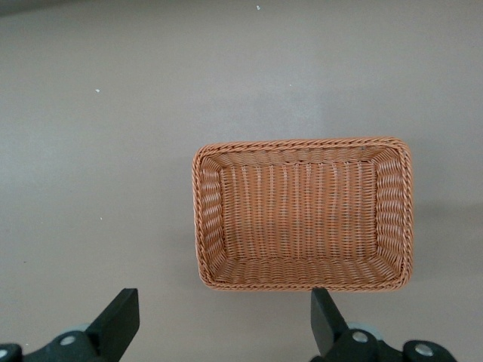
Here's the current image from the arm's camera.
Input: How far in front of the tool tip does the brown basket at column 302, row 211 sit along the approach axis, ignoring sideways offset?
Output: 35.2 centimetres
Input: Is the brown basket found on the right side of the jaws from the camera's view? Answer yes or no.
Output: Yes
